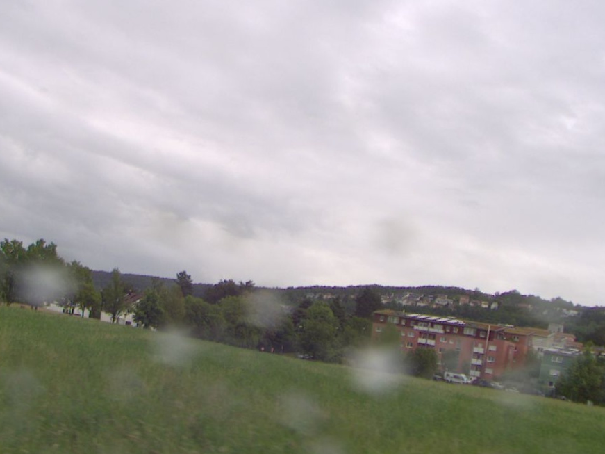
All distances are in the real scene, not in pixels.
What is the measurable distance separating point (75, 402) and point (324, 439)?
2.79m

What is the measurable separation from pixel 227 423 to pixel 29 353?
481 centimetres

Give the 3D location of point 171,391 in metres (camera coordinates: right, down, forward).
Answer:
(-1.83, 2.21, 9.32)

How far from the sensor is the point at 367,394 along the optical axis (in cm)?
1821

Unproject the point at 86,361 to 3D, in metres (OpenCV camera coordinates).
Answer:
(-3.73, 2.21, 11.29)

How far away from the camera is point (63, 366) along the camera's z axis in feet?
32.9

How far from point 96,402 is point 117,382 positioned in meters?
2.43

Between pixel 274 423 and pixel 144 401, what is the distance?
1.60 m

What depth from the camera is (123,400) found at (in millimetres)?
7243

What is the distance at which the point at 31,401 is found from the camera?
6.91 m

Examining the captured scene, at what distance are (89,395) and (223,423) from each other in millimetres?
1890

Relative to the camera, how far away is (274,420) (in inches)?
319

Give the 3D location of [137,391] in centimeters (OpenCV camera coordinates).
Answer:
(-227, 217, 911)

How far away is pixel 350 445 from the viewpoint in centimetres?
758

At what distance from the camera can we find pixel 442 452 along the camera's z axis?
769 cm

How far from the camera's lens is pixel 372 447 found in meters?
7.51

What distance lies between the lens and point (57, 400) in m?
7.37
